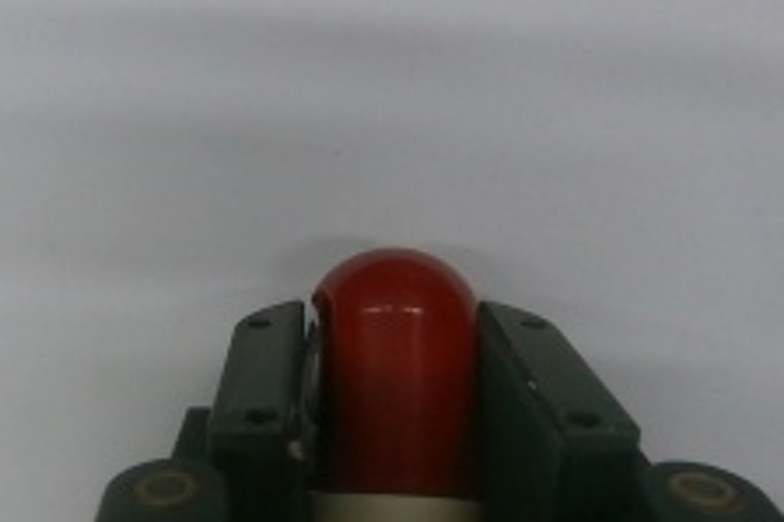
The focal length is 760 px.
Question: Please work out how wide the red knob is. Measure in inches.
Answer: About 0.7 inches.

